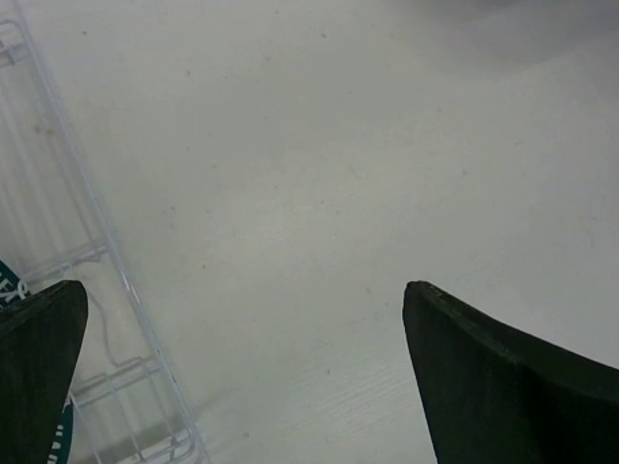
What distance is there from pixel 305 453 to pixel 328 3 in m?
0.408

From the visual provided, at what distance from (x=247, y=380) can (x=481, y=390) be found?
361 millimetres

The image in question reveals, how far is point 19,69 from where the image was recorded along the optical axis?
0.447m

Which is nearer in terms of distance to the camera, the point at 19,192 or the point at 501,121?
the point at 19,192

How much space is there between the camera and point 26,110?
0.442m

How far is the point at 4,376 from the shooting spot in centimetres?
9.9

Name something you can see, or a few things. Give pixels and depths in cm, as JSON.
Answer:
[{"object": "rack", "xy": [31, 160], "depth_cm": 43.6}]

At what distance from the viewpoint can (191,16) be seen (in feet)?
1.579

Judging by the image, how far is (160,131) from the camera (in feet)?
1.508

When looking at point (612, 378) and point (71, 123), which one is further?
point (71, 123)

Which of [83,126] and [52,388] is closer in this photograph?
[52,388]

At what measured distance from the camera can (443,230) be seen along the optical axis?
489 millimetres

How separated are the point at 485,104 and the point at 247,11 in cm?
24.2

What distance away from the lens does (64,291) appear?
132 millimetres

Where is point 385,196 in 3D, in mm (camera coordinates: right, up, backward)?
(67, 32, -485)

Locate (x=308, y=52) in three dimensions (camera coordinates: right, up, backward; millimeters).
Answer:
(-2, 168, -495)

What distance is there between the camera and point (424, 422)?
459mm

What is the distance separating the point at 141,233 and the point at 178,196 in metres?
0.044
